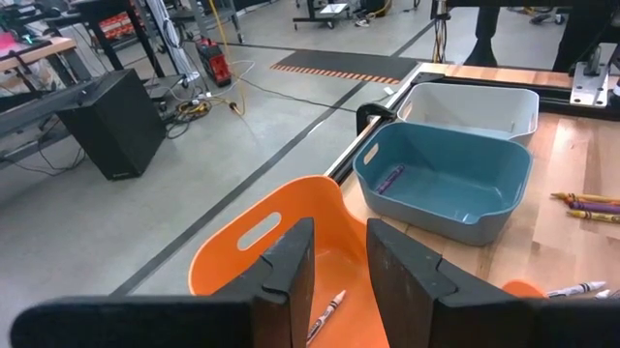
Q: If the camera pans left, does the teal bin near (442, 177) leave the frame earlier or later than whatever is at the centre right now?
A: Earlier.
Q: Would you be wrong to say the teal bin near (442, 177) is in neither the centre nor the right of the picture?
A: Yes.
